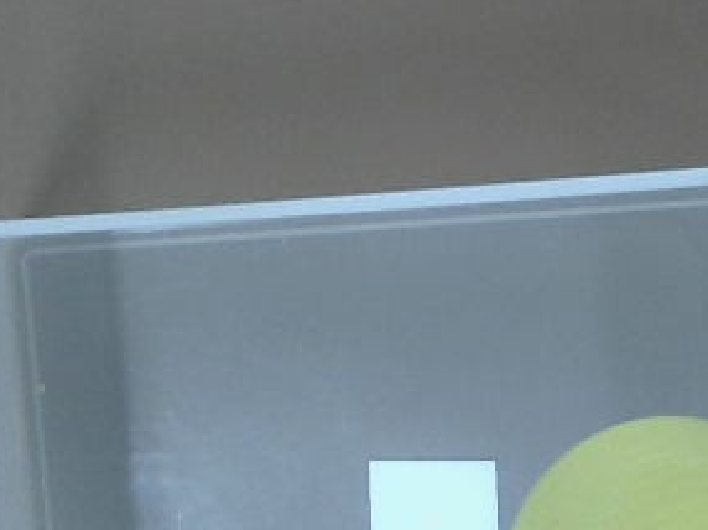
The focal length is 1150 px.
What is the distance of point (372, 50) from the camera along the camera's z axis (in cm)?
36.1

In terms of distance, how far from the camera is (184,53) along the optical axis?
375mm

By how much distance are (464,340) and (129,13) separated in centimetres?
15.2

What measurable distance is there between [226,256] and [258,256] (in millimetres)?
10

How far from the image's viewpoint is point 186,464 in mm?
383

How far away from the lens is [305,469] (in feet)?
1.233

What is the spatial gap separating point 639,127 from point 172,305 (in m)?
0.159

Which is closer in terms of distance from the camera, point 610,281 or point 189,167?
point 610,281

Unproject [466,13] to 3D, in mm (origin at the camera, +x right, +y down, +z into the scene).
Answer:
(35, -79, 354)

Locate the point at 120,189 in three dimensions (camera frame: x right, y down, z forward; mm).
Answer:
(-76, -25, 384)

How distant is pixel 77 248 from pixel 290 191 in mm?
72

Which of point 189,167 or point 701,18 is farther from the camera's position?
point 189,167

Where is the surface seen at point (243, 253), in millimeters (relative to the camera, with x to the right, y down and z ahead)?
(-35, -4, 371)

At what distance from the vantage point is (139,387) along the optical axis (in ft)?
1.255

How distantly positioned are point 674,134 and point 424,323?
0.097 m

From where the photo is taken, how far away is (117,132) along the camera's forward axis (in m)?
0.383

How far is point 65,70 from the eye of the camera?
0.384 meters

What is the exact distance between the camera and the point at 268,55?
1.209 feet

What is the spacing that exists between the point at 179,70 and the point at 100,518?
148 mm

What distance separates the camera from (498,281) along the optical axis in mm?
356
